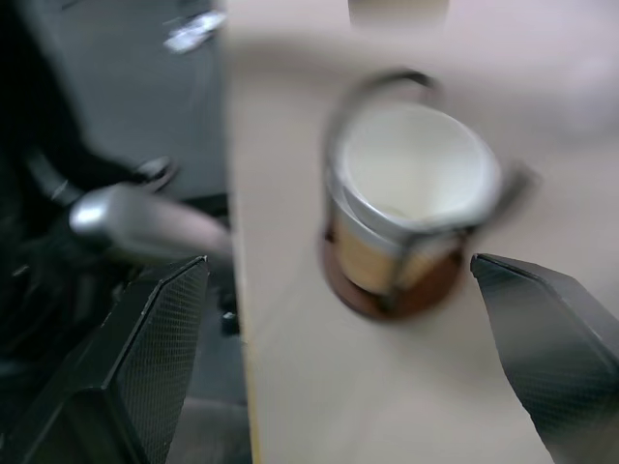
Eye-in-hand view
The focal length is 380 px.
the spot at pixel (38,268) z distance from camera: 36.3 cm
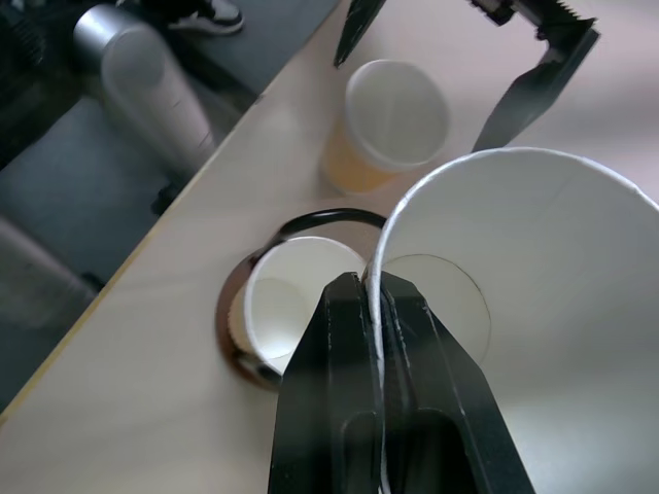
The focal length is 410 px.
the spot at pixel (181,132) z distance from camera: 46.4 cm
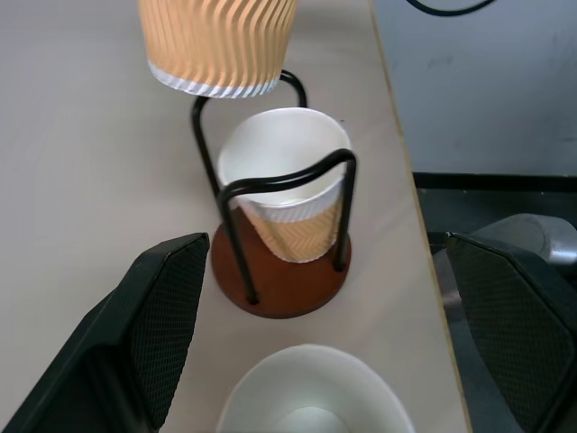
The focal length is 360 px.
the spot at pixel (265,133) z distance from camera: 22.0 cm
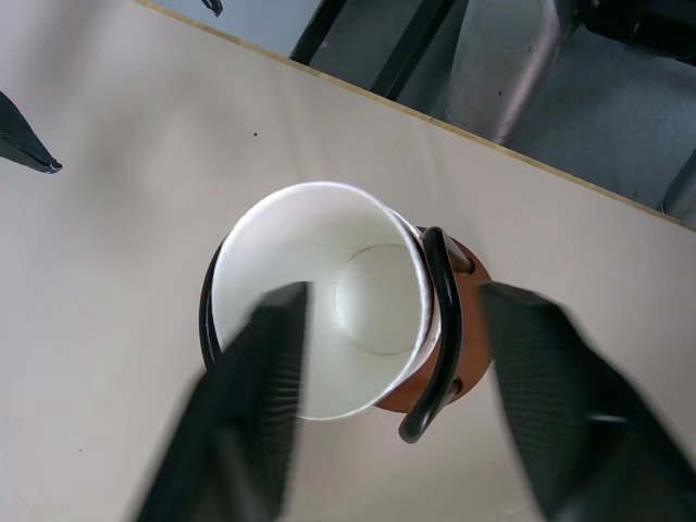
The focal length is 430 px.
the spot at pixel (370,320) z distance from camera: 22.1 cm
